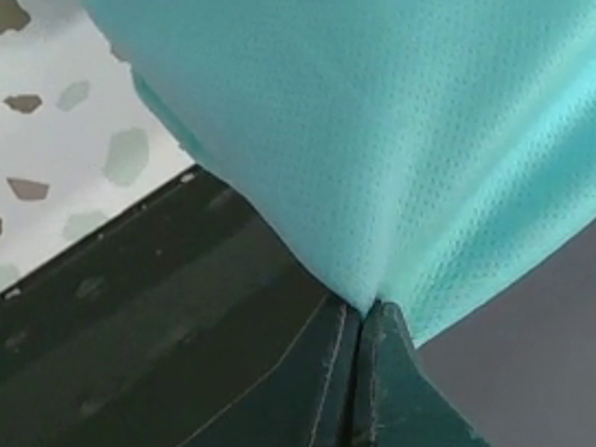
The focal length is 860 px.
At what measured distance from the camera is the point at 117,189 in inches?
11.43

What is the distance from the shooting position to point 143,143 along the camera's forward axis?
0.29 m

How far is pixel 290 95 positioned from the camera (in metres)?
0.15

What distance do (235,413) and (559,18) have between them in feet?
0.31

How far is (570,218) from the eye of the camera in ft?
0.51

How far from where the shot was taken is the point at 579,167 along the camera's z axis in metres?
0.15

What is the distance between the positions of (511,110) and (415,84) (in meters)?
0.02

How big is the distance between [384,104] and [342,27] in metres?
0.02

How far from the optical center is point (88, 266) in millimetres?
296

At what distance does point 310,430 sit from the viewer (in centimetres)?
8.8

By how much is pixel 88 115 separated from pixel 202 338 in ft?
0.34

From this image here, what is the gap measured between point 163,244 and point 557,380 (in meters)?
0.33

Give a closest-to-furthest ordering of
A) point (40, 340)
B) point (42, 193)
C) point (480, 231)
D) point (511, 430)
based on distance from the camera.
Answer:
point (480, 231)
point (42, 193)
point (40, 340)
point (511, 430)

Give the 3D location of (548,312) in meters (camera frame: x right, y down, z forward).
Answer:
(0.148, 0.053, 0.494)

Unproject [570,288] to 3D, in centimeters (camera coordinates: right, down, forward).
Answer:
(16.3, 3.9, 49.7)

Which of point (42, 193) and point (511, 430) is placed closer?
point (42, 193)

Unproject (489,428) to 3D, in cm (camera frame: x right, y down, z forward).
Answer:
(11.7, 12.4, 51.6)

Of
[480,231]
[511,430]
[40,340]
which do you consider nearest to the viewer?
[480,231]

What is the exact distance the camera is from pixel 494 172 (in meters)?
0.15

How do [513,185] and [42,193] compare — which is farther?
[42,193]

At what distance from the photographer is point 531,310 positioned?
18.89 inches

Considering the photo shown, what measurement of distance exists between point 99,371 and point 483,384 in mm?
247
